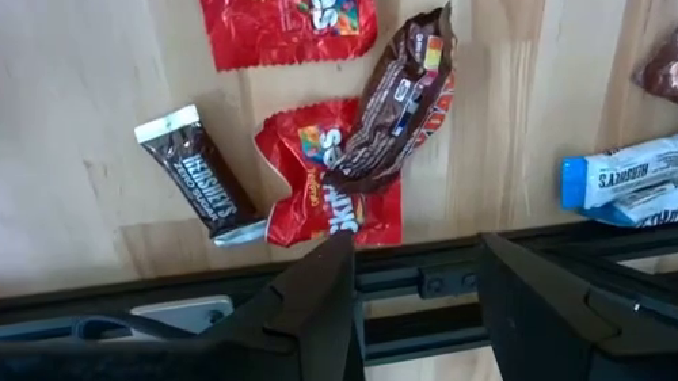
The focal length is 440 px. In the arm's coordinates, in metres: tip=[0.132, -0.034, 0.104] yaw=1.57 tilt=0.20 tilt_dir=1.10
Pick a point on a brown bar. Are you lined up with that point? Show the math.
Brown bar: at (400, 102)
Spot straight below the gripper: (361, 125)
Offset right in the picture ≈ 0.016 m
Offset up in the picture ≈ 0.011 m
Picture right, in the arm's axes = (cos(yaw), sin(yaw)) = (cos(1.57), sin(1.57)) = (0.001, 1.000)
Picture up, in the arm's axes = (-sin(yaw), cos(yaw)) = (-1.000, 0.001)
Move = offset right × picture right + offset up × picture up = 0.016 × (0.001, 1.000) + 0.011 × (-1.000, 0.001) = (-0.011, 0.016) m
Goal = tip + move = (0.132, -0.034) + (-0.011, 0.016) = (0.121, -0.018) m
Length of the move = √((-0.011)² + 0.016²) = 0.019 m
Lined up (within 0.02 m)? 0.019 < 0.02, so yes
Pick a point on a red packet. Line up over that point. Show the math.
Red packet: at (297, 208)
Spot straight below the gripper: (361, 125)
Offset right in the picture ≈ -0.032 m
Offset up in the picture ≈ -0.041 m
Picture right, in the arm's axes = (cos(yaw), sin(yaw)) = (cos(1.57), sin(1.57)) = (0.001, 1.000)
Picture up, in the arm's axes = (-sin(yaw), cos(yaw)) = (-1.000, 0.001)
Move = offset right × picture right + offset up × picture up = -0.032 × (0.001, 1.000) + (-0.041) × (-1.000, 0.001) = (0.041, -0.032) m
Goal = tip + move = (0.132, -0.034) + (0.041, -0.032) = (0.173, -0.066) m
Length of the move = √(0.041² + (-0.032)²) = 0.052 m
Lined up to begin with (within 0.02 m)? 0.052 ≥ 0.02, so no
